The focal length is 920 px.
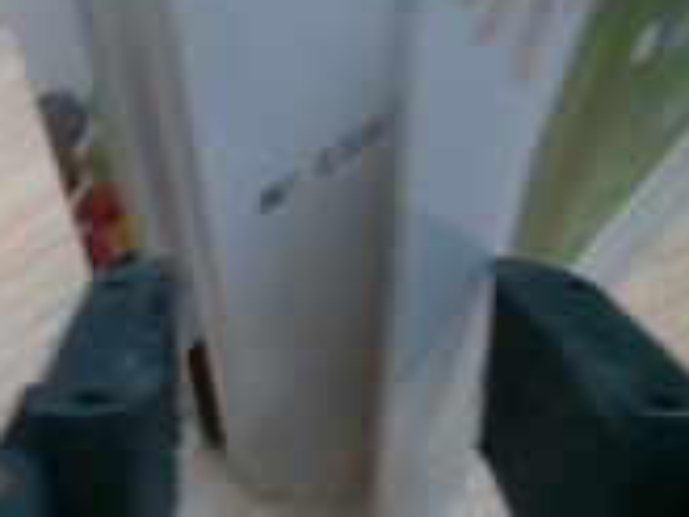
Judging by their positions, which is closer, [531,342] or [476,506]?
[531,342]

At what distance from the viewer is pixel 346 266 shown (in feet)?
0.429

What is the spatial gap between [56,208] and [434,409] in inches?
4.72

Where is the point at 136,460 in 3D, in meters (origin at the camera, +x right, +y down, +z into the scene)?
(-0.017, 0.017, 0.074)

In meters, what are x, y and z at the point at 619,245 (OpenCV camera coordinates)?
(0.049, -0.002, 0.171)

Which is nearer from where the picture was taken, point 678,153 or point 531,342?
point 531,342

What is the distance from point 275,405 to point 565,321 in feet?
0.200

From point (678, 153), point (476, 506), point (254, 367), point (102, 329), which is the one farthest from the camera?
point (678, 153)

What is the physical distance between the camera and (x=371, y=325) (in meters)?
0.143

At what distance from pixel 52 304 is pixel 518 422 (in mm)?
119

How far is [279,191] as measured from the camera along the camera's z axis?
112mm

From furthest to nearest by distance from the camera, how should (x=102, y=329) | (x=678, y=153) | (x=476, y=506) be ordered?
(x=678, y=153), (x=476, y=506), (x=102, y=329)

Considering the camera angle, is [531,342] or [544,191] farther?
[544,191]

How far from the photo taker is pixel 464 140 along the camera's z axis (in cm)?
10.1

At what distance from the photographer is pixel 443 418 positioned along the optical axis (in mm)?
120

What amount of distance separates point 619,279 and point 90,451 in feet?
0.428

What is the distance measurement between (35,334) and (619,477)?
5.20 inches

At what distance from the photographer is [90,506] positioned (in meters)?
0.074

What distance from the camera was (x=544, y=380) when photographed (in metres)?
0.084

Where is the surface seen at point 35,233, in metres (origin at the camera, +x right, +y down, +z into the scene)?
(-0.068, -0.006, 0.196)

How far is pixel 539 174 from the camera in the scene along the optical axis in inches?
4.84

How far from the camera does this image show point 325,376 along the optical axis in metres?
0.141

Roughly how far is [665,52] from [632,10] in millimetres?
22
